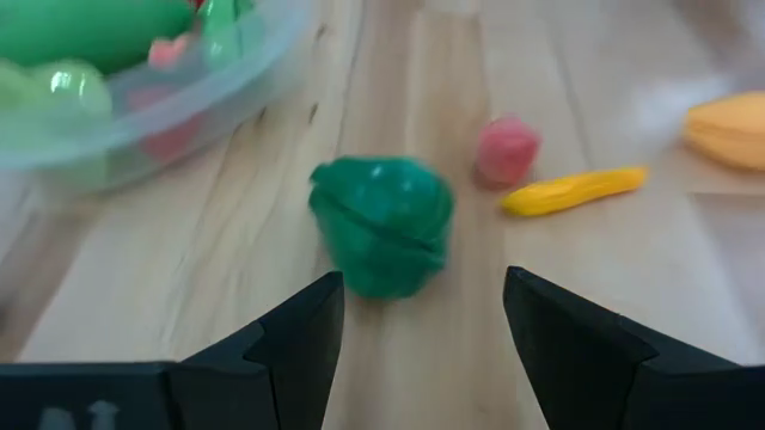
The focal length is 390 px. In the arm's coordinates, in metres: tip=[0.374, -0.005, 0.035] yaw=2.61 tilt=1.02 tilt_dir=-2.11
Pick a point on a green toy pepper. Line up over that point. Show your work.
Green toy pepper: pixel (380, 202)
Going straight down, the gripper lands at: (413, 337)
Offset right in the picture ≈ -0.012 m
Offset up in the picture ≈ 0.027 m
Picture right, in the arm's axes = (cos(yaw), sin(yaw)) = (cos(2.61), sin(2.61)) = (-0.862, 0.507)
Picture up, in the arm's axes = (-sin(yaw), cos(yaw)) = (-0.507, -0.862)
Move = offset right × picture right + offset up × picture up = -0.012 × (-0.862, 0.507) + 0.027 × (-0.507, -0.862) = (-0.003, -0.029) m
Target = tip + move = (0.374, -0.005) + (-0.003, -0.029) = (0.371, -0.034) m
Length of the move = √((-0.003)² + (-0.029)²) = 0.029 m
Lined up to begin with (within 0.02 m)? 0.029 ≥ 0.02, so no
